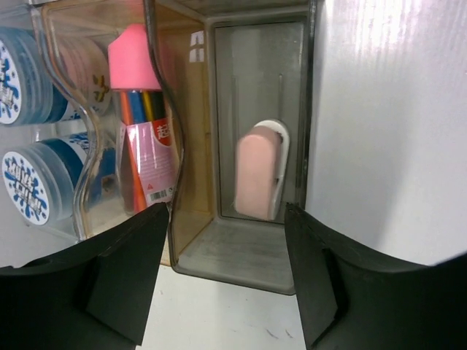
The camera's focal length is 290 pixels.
Operator: If each half of the frame held a separate inventory, which half's inventory, right or left, would contain the pink cap @ (132, 72)?
Robot: Left
Operator: To push the pink cap @ (132, 72) off the farther of the photo's left and right edges, which side of it do I poke, left or right?
Robot: Left
